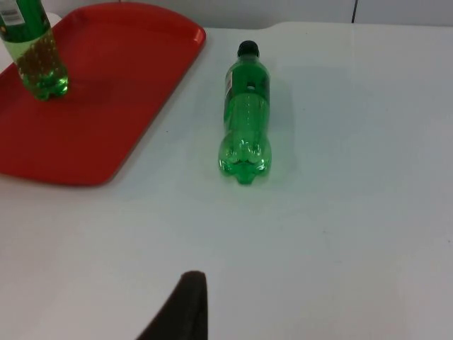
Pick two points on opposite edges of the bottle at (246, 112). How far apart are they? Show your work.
Actual span ≈ 5.4 cm
Opposite edges: (224, 112), (268, 112)
Span in the image = 268 − 224 = 44 px
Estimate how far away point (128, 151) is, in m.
0.54
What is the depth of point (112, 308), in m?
0.41
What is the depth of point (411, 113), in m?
0.57
